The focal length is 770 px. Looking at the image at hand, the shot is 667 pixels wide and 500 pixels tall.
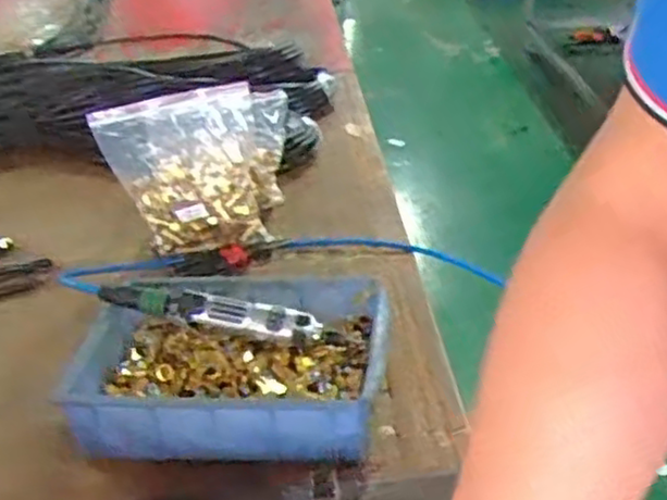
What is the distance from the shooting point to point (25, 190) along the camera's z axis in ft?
4.099

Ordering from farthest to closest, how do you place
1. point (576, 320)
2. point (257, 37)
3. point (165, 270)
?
point (257, 37)
point (165, 270)
point (576, 320)

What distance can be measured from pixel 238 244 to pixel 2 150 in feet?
2.132

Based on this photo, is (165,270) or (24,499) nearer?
(24,499)

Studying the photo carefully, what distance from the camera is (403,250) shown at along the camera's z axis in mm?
1065

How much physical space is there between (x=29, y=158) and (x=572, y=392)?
1337 mm

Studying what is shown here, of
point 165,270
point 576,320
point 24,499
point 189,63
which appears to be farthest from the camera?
point 189,63

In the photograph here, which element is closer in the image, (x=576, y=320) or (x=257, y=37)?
(x=576, y=320)

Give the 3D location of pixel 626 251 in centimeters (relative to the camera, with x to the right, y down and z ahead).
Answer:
(12.9, 0.1, 33.8)

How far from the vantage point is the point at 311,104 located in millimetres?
1413

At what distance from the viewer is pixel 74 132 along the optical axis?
4.739ft

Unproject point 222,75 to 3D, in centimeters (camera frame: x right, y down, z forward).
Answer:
(-22.0, -34.6, 151.7)

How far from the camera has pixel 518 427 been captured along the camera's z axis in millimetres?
337

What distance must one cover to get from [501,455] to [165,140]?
0.727m

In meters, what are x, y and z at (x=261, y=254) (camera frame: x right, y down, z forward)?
(-0.095, 0.006, 1.015)

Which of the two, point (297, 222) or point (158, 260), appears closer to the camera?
point (158, 260)

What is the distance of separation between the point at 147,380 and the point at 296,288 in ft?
0.603

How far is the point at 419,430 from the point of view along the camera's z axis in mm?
759

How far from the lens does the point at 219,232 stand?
3.343ft

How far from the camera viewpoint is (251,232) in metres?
1.039

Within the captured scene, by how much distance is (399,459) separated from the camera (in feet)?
2.368

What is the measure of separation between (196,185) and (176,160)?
0.042 m

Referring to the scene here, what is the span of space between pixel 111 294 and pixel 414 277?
1.427 feet
